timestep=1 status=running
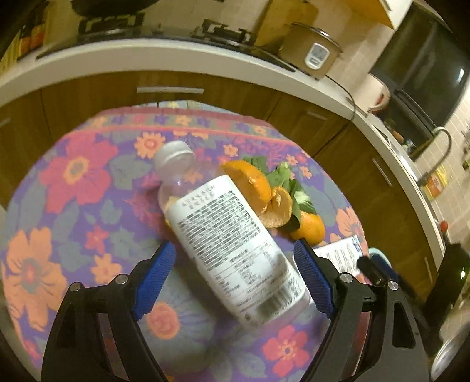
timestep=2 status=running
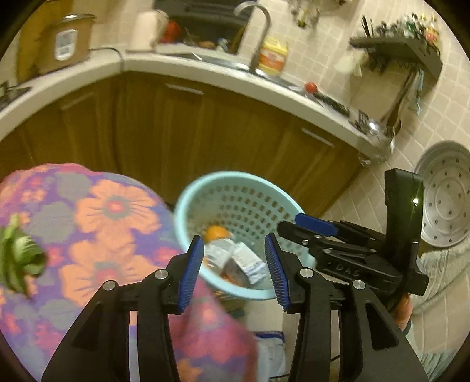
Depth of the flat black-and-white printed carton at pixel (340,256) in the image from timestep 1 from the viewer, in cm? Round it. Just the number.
19
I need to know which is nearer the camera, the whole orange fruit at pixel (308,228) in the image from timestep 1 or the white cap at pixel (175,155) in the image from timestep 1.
white cap
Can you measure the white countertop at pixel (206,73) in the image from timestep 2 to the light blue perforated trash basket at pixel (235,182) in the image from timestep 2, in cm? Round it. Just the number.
38
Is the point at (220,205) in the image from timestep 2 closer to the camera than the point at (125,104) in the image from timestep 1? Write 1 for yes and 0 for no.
0
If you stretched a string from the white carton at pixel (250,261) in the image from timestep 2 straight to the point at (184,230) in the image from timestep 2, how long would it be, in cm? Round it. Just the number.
23
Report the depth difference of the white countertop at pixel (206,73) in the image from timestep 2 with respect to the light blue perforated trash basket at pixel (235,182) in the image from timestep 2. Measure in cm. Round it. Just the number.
7
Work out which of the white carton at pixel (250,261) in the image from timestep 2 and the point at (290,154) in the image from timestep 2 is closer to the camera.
white carton at pixel (250,261) in the image from timestep 2
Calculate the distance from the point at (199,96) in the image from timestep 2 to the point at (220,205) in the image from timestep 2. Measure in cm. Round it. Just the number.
39
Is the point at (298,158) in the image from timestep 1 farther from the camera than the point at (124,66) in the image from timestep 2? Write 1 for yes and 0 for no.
0
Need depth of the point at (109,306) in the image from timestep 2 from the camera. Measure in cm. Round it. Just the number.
5
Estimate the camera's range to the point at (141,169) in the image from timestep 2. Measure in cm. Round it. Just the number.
83
